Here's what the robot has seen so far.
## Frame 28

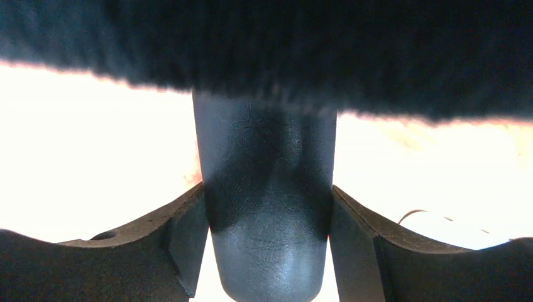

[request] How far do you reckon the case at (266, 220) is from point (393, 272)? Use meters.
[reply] 0.056m
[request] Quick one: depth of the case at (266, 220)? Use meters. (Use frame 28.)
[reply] 0.114m
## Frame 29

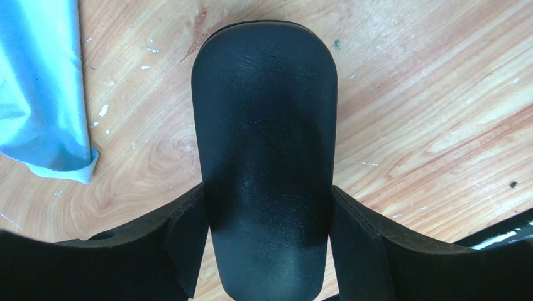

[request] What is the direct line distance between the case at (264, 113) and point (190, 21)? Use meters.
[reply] 0.063m
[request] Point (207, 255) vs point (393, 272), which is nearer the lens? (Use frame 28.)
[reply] point (393, 272)
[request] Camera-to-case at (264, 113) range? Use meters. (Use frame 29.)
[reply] 0.106m
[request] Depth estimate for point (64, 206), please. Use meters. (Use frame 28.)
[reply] 0.162m
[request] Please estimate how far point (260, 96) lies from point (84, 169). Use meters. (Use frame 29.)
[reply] 0.121m
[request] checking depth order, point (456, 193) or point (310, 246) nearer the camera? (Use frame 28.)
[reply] point (310, 246)
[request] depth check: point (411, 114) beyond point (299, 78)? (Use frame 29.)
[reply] yes
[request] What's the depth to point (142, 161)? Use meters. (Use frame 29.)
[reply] 0.168m
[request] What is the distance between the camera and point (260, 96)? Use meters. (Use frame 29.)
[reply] 0.104m
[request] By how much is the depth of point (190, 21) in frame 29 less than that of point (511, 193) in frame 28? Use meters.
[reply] 0.042m
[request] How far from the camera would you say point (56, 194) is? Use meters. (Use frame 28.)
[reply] 0.158m
